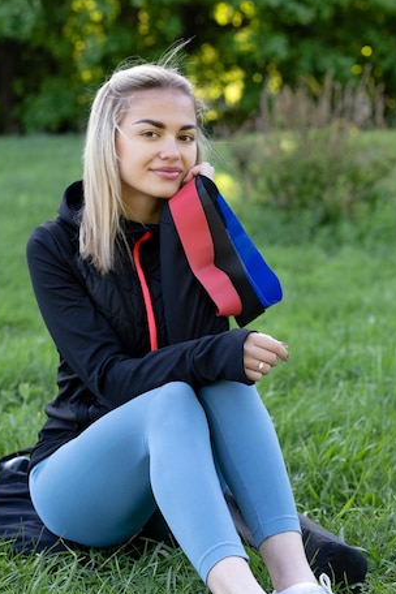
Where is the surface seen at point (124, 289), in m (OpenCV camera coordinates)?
(-0.20, -0.02, 2.42)

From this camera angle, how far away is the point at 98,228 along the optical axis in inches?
93.4

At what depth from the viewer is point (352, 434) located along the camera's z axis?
3.16m

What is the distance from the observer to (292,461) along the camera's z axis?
297 centimetres

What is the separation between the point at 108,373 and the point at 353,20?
19.2 meters

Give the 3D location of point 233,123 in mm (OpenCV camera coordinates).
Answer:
(510, -2481, 12605)

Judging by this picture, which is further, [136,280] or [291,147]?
[291,147]

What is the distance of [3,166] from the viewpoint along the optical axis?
1097 cm

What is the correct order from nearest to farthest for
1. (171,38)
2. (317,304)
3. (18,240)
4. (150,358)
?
(150,358)
(317,304)
(18,240)
(171,38)

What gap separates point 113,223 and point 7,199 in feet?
21.1

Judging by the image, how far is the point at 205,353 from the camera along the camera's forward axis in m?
2.12

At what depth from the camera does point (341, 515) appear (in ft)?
8.59

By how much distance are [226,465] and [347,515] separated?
65 centimetres

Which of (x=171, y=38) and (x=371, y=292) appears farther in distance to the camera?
(x=171, y=38)

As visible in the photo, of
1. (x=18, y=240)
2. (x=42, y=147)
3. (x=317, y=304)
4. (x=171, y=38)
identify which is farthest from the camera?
(x=171, y=38)

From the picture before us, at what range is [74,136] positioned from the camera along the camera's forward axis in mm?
15891

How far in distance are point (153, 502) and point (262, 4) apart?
16628 millimetres

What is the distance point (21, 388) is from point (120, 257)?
146 centimetres

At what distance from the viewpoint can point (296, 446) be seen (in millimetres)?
3149

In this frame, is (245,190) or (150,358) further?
(245,190)

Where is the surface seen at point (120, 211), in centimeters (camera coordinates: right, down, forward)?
(-22, -24, 244)

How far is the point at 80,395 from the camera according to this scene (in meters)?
2.45

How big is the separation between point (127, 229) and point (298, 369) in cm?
179
